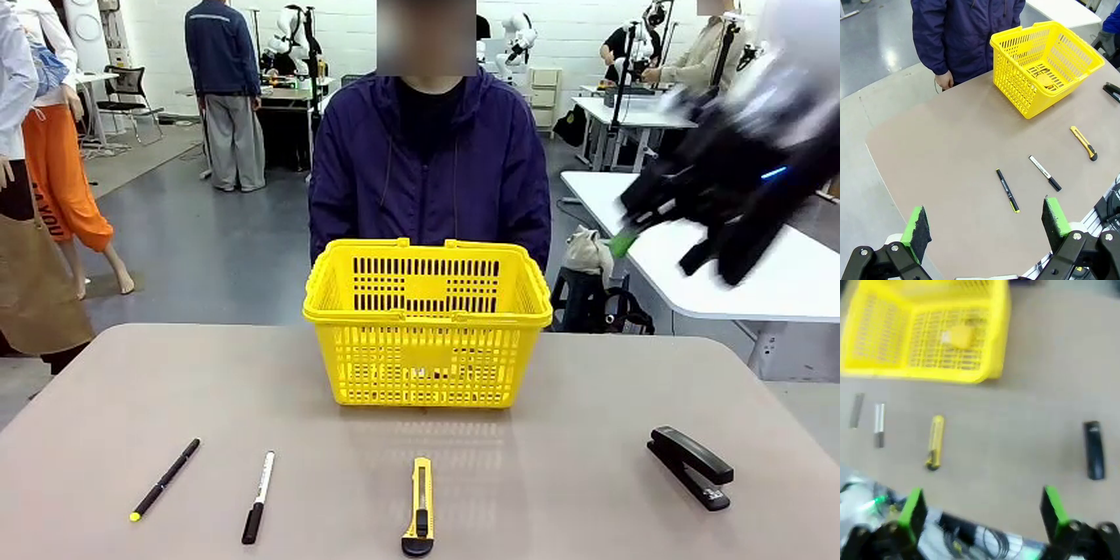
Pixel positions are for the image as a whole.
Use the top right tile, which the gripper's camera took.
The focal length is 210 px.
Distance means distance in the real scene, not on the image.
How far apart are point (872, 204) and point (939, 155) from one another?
101.9cm

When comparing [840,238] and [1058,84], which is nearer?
[1058,84]

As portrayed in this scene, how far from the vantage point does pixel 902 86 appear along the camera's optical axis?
1.766m

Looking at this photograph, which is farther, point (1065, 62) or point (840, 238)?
point (840, 238)

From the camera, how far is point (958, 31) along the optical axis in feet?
2.380

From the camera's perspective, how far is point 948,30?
0.743 m

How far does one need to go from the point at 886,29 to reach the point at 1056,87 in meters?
2.267

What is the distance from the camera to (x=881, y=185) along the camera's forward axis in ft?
4.446

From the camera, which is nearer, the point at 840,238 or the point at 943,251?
the point at 943,251

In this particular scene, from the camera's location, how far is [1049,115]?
2.334 ft

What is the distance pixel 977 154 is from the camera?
0.607m

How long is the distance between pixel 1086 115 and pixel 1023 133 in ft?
0.974

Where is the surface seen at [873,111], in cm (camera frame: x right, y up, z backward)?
(-89.7, 24.1, -160.7)

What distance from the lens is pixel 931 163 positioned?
0.574 m

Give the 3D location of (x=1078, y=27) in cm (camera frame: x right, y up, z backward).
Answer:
(162.2, 182.7, -285.0)

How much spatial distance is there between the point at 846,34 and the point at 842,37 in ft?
0.233

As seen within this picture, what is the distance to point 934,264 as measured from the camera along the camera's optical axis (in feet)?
1.497
